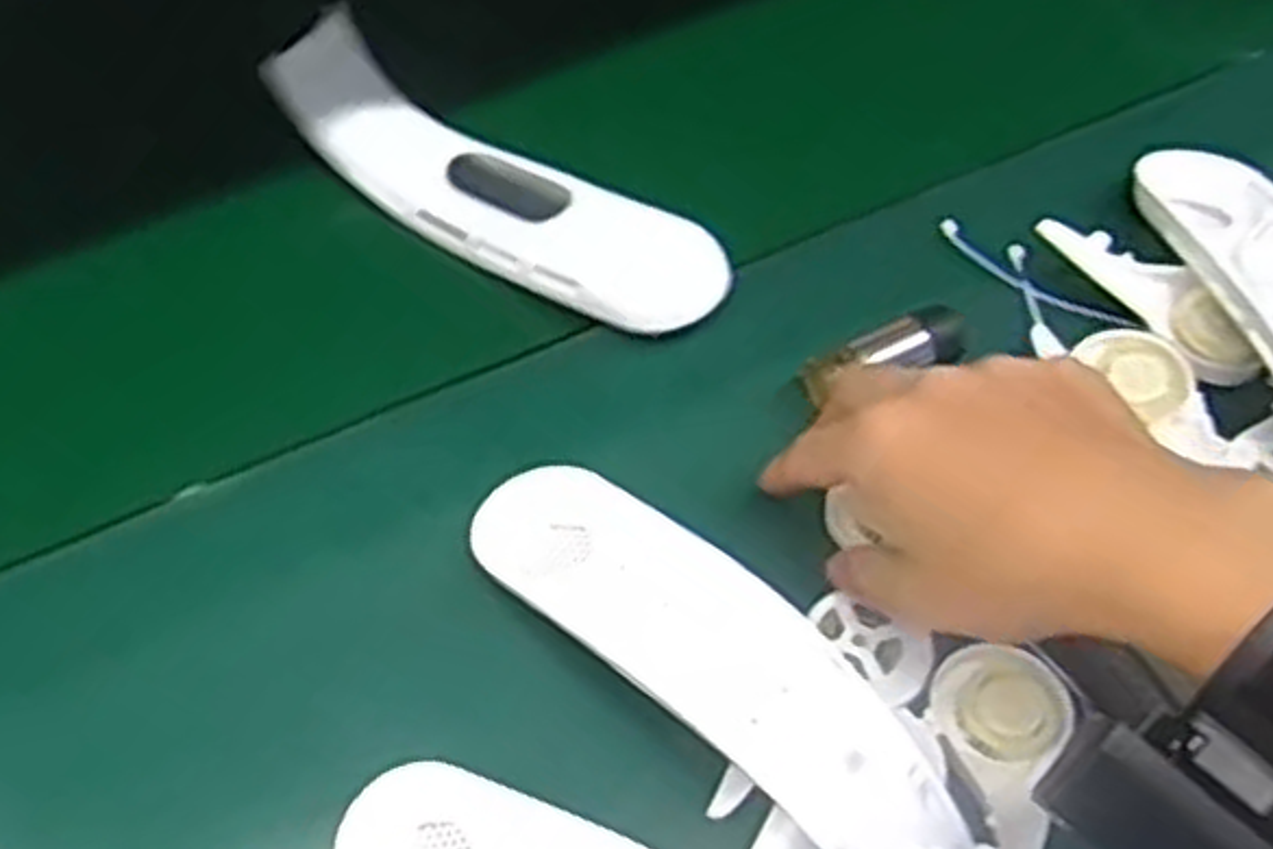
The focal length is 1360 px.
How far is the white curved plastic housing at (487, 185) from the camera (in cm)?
53.1
